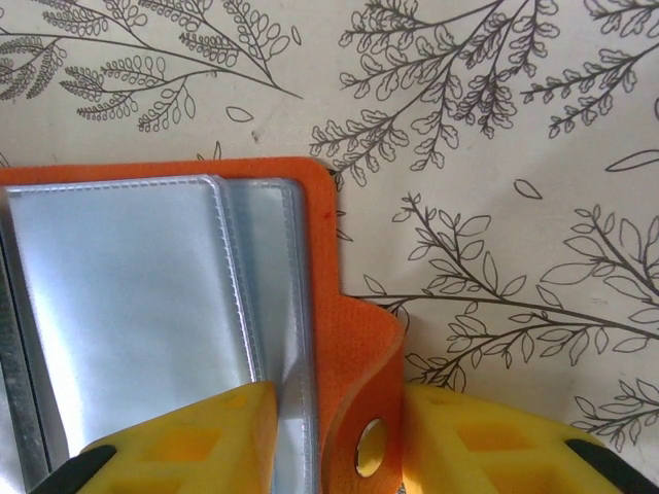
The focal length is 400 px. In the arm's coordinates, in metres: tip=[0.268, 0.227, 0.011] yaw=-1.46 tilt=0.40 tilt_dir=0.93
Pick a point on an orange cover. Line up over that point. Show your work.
Orange cover: at (357, 337)
Spot straight below the gripper: (338, 398)
Offset right in the picture: about 0.005 m
Offset up in the picture: about 0.016 m
Picture right, in the arm's axes = (cos(yaw), sin(yaw)) = (cos(-1.46), sin(-1.46)) = (0.111, -0.994)
Picture up, in the arm's axes = (-sin(yaw), cos(yaw)) = (0.994, 0.111)
Move = offset right * picture right + offset up * picture up = 0.005 * (0.111, -0.994) + 0.016 * (0.994, 0.111) = (0.016, -0.003) m
Goal = tip + move = (0.268, 0.227) + (0.016, -0.003) = (0.284, 0.224) m
Distance to move = sqrt(0.016^2 + (-0.003)^2) = 0.016 m
Lined up already (within 0.02 m)? 0.016 < 0.02, so yes
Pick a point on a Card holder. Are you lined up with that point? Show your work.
Card holder: at (129, 283)
Spot straight below the gripper: (338, 398)
Offset right in the picture: about -0.052 m
Offset up in the picture: about 0.026 m
Picture right, in the arm's axes = (cos(yaw), sin(yaw)) = (cos(-1.46), sin(-1.46)) = (0.111, -0.994)
Picture up, in the arm's axes = (-sin(yaw), cos(yaw)) = (0.994, 0.111)
Move = offset right * picture right + offset up * picture up = -0.052 * (0.111, -0.994) + 0.026 * (0.994, 0.111) = (0.020, 0.055) m
Goal = tip + move = (0.268, 0.227) + (0.020, 0.055) = (0.288, 0.282) m
Distance to move = sqrt(0.020^2 + 0.055^2) = 0.059 m
Lined up (within 0.02 m)? 0.059 >= 0.02, so no
